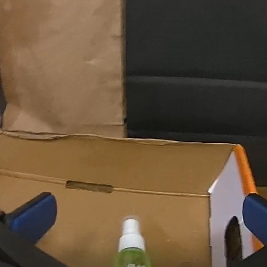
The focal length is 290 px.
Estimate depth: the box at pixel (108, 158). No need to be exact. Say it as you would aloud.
Thirty-two centimetres.
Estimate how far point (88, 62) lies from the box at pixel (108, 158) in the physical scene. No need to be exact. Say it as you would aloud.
Thirteen centimetres.
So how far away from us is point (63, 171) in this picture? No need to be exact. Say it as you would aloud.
Thirty-four centimetres.
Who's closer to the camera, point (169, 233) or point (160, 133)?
Point (169, 233).
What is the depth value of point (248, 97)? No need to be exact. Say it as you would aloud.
Twenty-nine centimetres.
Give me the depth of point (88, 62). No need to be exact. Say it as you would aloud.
Thirty-five centimetres.
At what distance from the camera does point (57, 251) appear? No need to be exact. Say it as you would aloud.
Twenty-five centimetres.
